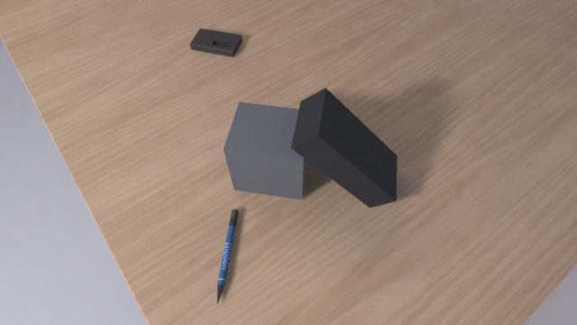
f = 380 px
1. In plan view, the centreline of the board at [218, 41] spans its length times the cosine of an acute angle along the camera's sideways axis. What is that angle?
About 16 degrees
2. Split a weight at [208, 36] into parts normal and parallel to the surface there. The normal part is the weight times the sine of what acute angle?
About 90 degrees
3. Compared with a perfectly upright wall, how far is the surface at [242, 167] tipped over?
About 0 degrees
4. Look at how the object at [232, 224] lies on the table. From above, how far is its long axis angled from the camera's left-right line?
About 85 degrees
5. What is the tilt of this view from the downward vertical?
About 34 degrees
